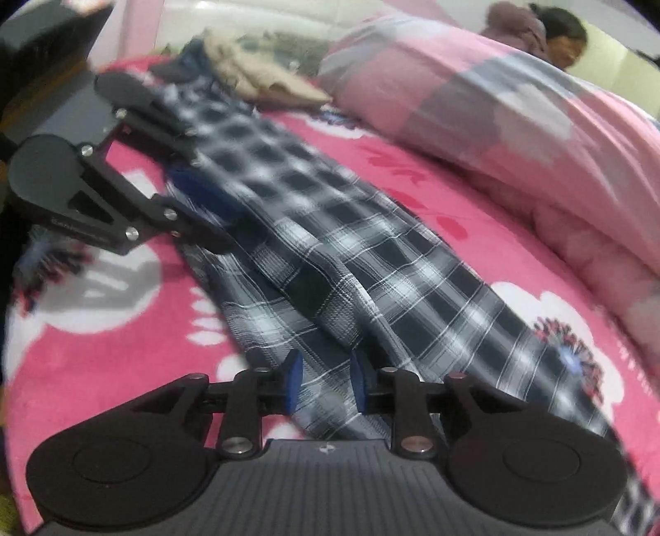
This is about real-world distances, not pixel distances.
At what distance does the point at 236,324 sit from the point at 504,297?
11.23 inches

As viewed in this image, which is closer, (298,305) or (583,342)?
(298,305)

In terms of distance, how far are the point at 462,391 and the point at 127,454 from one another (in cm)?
8.4

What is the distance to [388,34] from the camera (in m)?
0.481

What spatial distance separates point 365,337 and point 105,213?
14.7cm

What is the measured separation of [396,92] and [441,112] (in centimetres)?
10.2

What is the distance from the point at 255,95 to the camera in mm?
452

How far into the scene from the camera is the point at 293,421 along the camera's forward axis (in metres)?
0.131

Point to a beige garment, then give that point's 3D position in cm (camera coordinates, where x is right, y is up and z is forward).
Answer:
(264,78), at (-10.6, 34.4, 42.9)

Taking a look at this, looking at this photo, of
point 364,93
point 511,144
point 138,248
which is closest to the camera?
point 138,248

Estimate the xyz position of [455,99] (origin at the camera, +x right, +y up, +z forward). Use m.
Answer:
(0.208, 0.300, 0.407)

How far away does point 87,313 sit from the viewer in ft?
0.468

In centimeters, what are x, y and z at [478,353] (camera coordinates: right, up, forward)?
(11.7, -5.5, 21.6)

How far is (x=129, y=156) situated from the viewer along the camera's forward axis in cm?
25.7

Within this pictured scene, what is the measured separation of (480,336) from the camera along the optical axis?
0.233m

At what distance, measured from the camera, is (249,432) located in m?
0.061

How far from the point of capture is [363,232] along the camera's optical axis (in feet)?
0.892

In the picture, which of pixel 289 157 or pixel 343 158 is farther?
pixel 343 158
